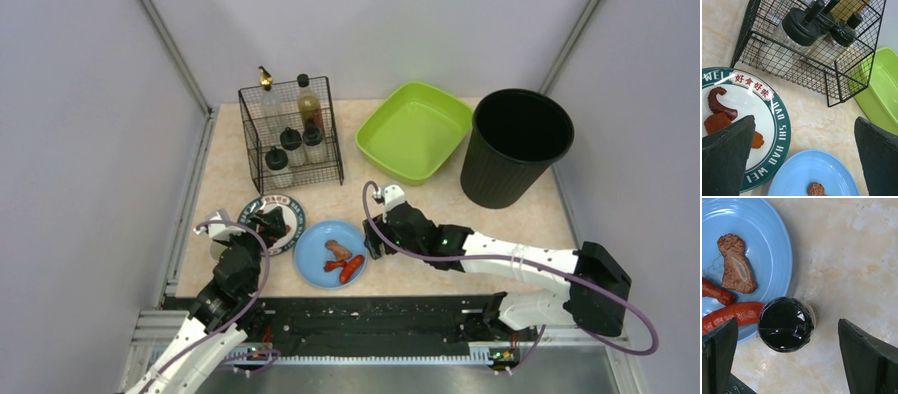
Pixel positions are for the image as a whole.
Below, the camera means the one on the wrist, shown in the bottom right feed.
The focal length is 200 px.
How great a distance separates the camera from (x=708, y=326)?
235 millimetres

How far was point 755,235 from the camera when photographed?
25.3 cm

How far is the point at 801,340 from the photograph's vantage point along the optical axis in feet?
0.475

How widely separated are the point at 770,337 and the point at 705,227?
0.650 feet

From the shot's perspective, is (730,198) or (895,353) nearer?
(895,353)

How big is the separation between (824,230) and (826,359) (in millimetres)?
156

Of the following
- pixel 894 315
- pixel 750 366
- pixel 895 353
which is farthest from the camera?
pixel 750 366

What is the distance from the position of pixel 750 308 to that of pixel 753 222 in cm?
10.8

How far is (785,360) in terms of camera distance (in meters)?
0.255

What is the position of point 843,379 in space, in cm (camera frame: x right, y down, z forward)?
(5.1, 9.9, 24.5)

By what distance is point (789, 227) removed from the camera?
0.840ft

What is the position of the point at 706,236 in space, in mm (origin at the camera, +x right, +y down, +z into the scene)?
(-124, -80, 265)

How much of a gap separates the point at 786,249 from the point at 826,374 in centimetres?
15.6

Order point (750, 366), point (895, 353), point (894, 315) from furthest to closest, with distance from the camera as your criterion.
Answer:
point (750, 366) > point (894, 315) > point (895, 353)

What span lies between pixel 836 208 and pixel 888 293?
0.393 ft

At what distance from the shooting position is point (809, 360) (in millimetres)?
250

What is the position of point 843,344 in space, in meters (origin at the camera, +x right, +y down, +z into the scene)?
(0.028, 0.032, 0.134)

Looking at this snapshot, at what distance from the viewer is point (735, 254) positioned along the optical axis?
25.1 centimetres

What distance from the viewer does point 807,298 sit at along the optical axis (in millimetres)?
252

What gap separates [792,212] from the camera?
0.256m

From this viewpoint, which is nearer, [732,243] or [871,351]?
[871,351]

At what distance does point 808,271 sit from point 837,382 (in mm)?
138

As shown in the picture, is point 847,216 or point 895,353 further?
point 847,216
